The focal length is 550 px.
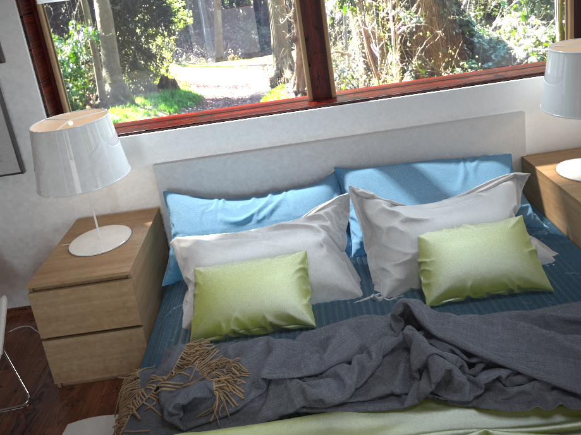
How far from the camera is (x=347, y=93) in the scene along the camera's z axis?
280 cm

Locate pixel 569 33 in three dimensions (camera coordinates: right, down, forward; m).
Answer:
(1.42, -0.92, 2.68)

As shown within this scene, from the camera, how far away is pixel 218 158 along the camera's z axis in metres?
2.75

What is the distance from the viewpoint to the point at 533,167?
8.78ft

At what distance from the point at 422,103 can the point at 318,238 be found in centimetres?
90

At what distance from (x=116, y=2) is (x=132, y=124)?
63cm

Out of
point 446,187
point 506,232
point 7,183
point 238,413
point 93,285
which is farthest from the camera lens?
point 7,183

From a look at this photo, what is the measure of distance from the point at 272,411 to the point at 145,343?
0.91 meters

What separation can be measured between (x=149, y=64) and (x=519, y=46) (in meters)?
1.89

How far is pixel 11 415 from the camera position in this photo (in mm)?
2465

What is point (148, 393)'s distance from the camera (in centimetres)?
196

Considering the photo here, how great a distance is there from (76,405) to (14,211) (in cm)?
105

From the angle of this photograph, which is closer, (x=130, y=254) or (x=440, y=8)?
(x=130, y=254)

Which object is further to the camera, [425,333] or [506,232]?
[506,232]

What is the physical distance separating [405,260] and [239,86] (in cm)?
121

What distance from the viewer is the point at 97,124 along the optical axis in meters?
2.29

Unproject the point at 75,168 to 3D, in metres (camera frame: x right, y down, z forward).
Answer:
(-0.88, -0.20, 2.27)

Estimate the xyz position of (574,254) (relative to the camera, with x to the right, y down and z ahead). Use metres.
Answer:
(1.17, 0.15, 2.35)

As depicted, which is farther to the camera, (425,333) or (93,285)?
(93,285)

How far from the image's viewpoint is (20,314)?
314cm

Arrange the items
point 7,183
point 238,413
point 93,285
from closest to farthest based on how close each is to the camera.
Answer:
point 238,413, point 93,285, point 7,183

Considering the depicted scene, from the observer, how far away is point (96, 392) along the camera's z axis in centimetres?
251

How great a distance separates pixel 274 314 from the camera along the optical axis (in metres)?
2.14
